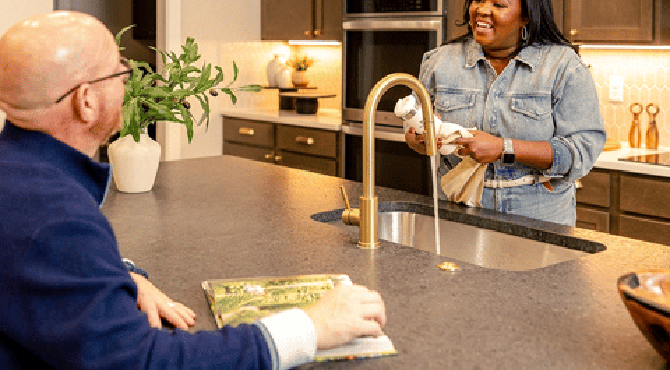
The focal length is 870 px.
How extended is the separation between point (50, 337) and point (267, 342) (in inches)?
10.8

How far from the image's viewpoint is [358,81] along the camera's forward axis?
479 centimetres

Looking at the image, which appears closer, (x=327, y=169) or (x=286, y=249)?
(x=286, y=249)

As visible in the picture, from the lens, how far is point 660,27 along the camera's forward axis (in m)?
3.56

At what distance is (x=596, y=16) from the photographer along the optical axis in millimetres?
3711

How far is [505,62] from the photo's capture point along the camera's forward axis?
249 centimetres

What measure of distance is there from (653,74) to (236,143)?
101 inches

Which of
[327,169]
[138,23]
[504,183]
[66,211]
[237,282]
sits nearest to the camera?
[66,211]

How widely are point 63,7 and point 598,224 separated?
492 centimetres

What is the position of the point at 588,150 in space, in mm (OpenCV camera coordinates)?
(679, -94, 2345)

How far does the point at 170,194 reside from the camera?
8.34 feet

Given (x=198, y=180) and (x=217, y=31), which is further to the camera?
(x=217, y=31)

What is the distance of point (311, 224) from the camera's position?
212cm

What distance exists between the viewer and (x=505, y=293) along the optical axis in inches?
60.7

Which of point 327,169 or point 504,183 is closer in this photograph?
point 504,183

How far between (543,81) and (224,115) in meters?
3.37

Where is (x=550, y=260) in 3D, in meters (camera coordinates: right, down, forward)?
(0.50, 0.17, 2.02)

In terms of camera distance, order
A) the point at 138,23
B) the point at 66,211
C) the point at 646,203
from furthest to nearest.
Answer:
1. the point at 138,23
2. the point at 646,203
3. the point at 66,211

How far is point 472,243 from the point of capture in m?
2.22

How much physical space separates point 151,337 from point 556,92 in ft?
5.21

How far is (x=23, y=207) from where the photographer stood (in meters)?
1.08

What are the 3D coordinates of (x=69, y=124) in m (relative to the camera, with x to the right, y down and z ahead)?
(-0.35, -0.08, 1.15)

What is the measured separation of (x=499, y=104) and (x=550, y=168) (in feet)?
0.80
